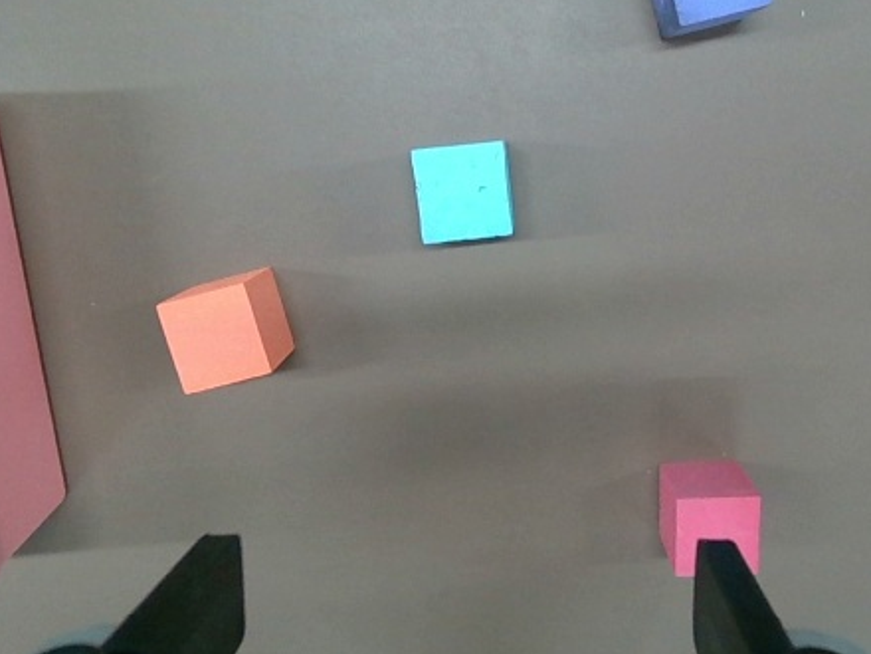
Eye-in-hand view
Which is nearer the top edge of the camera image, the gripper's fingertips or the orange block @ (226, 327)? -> the orange block @ (226, 327)
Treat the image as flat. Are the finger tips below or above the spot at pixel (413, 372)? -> below
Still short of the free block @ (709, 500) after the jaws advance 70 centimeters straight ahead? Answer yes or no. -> no
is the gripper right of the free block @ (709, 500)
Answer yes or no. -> no
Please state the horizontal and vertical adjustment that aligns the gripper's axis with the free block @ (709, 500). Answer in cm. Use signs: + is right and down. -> (13.8, 12.8)
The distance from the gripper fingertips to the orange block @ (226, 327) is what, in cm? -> 37.3
